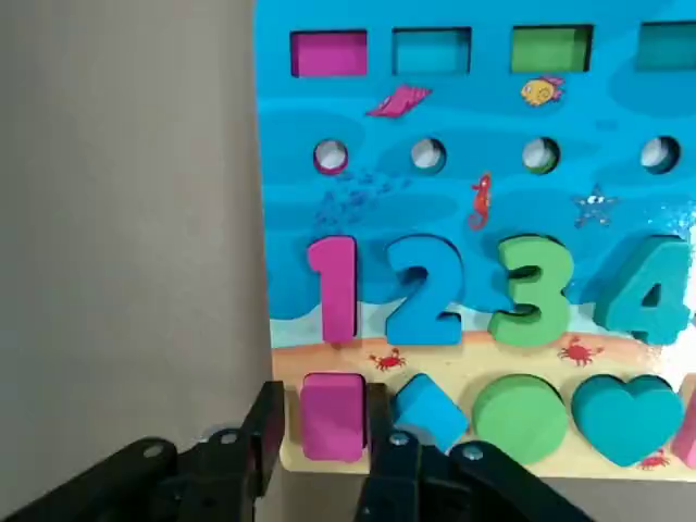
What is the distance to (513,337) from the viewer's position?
148 millimetres

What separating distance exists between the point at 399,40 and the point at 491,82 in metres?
0.032

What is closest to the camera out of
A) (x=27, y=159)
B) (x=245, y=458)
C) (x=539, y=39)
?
(x=245, y=458)

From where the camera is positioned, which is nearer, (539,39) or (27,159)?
(539,39)

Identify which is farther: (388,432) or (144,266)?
(144,266)

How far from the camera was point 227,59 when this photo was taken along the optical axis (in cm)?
14.3

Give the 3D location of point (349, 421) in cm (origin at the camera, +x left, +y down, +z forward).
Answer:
(0.0, 5.6, 15.4)

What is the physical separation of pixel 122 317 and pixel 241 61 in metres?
0.108

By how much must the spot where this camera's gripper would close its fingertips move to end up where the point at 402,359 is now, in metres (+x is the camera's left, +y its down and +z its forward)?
(-0.028, -0.016, 0.002)

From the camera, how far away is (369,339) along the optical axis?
0.157 metres

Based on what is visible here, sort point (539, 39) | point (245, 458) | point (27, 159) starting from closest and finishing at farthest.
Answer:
point (245, 458) → point (539, 39) → point (27, 159)

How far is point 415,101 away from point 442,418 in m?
0.114

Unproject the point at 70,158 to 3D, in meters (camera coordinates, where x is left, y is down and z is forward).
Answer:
(0.103, -0.040, 0.154)

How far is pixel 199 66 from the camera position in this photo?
0.472ft

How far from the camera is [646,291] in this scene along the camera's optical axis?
140mm

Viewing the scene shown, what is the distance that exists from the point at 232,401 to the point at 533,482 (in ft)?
0.401

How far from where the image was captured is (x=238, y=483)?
89 millimetres

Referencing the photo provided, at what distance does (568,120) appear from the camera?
13.6 centimetres

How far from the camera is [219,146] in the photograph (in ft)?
0.492

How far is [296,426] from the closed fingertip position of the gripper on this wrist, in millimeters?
21

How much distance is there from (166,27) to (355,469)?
0.177 metres

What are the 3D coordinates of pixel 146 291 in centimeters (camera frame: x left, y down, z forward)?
(8.0, 1.0, 16.5)

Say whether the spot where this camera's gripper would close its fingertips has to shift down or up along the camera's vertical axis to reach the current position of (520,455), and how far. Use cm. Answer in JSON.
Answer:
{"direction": "down", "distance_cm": 2.1}

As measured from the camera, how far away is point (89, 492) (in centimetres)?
8.8

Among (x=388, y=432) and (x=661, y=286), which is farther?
(x=661, y=286)

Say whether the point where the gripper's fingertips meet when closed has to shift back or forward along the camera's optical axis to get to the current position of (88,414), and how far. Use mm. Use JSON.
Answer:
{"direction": "forward", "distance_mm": 23}

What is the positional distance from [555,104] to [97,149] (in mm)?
160
